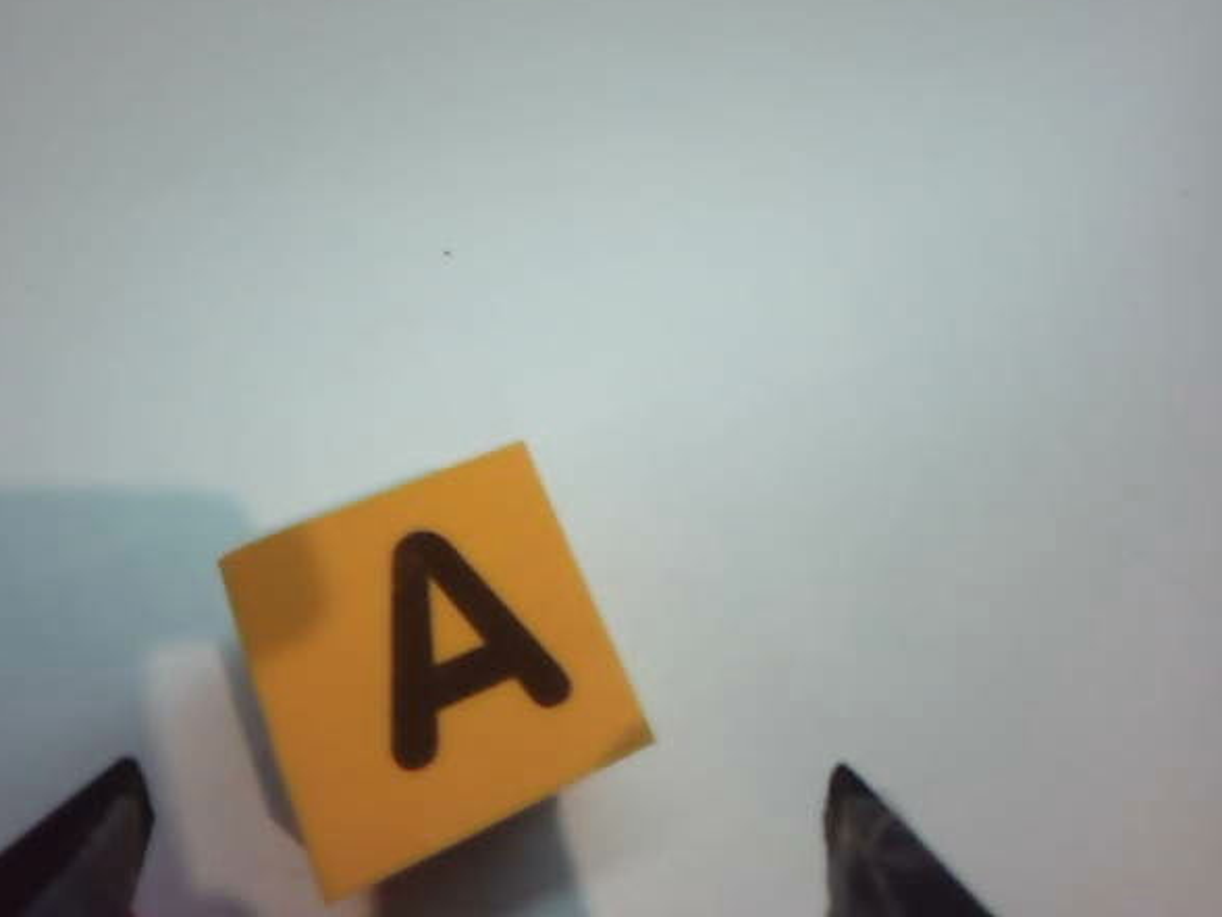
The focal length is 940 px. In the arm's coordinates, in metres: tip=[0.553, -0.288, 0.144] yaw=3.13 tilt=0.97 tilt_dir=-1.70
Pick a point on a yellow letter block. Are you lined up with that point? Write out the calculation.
Yellow letter block: at (435, 666)
Where the gripper would land if lowered straight down: (453, 819)
Offset right in the image ≈ -0.004 m
Offset up in the image ≈ 0.020 m
Image right, in the arm's axes = (cos(yaw), sin(yaw)) = (cos(3.13), sin(3.13)) = (-1.000, 0.012)
Image up, in the arm's axes = (-sin(yaw), cos(yaw)) = (-0.012, -1.000)
Move = offset right × image right + offset up × image up = -0.004 × (-1.000, 0.012) + 0.020 × (-0.012, -1.000) = (0.004, -0.020) m
Target = tip + move = (0.553, -0.288) + (0.004, -0.020) = (0.557, -0.308) m
Distance to move = √(0.004² + (-0.020)²) = 0.02040 m
Lined up (within 0.02 m)? 0.02040 ≥ 0.02, so no
